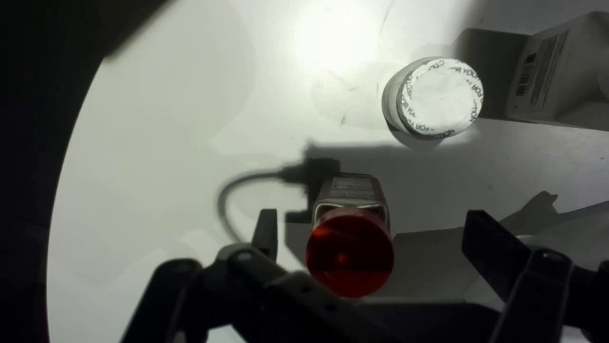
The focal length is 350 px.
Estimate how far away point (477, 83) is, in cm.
17.0
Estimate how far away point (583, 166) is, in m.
0.249
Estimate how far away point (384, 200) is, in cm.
20.3
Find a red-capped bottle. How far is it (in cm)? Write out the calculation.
Pixel: (349, 246)
Edges: (310, 235), (390, 235)
Apparent size = 390 - 310 = 80 px
True size ≈ 3.6 cm
Distance from the camera = focal length * true size / apparent size = 350 * 3.6 / 80 = 15.8 cm
